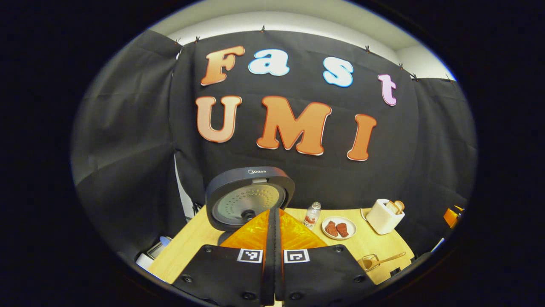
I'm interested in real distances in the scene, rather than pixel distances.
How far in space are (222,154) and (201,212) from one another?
417mm

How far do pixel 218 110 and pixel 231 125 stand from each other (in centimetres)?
13.9

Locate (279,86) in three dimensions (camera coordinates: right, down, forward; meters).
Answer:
(0.033, -0.414, 0.632)

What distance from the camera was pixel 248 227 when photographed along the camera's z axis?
0.340ft

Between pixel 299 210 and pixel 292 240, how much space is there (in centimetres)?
77.0

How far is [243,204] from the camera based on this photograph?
0.304 metres

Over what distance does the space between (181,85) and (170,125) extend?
0.325 meters

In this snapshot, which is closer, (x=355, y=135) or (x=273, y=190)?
(x=273, y=190)

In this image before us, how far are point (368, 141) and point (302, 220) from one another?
64.5 cm

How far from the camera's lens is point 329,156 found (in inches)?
28.01

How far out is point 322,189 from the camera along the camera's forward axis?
766 mm

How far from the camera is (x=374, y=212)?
554mm

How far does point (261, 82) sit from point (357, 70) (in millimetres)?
601

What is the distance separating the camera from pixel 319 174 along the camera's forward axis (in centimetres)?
74.4

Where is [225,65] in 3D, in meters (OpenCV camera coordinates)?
(-0.288, -0.616, 0.612)

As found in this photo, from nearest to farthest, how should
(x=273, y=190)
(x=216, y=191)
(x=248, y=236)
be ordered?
(x=248, y=236) → (x=216, y=191) → (x=273, y=190)

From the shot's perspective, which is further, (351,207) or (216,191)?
(351,207)

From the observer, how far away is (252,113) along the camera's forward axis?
684 mm

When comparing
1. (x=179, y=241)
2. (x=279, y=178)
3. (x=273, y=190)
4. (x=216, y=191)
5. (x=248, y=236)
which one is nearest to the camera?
(x=248, y=236)

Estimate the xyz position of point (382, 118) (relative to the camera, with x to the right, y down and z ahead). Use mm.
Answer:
(684, -260, 609)

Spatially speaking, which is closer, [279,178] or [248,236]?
[248,236]

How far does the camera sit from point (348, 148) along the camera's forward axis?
2.258ft

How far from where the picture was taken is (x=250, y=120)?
0.696 metres
